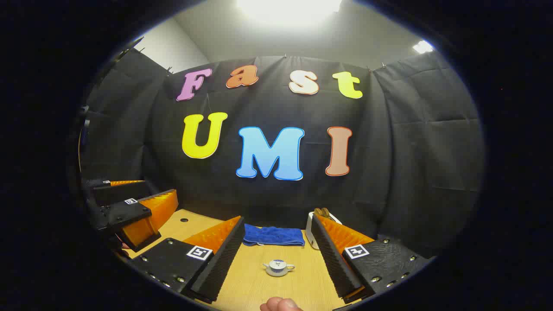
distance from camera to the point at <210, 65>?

Its depth is about 76.6 cm.

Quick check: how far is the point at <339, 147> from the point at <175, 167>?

roughly 102.4 cm

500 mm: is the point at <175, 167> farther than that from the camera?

yes

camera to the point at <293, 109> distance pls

I'd estimate 74.6 cm.

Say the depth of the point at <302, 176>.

The camera is 72.6 cm from the point at <302, 176>.

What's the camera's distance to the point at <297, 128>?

Roughly 72.7 cm.

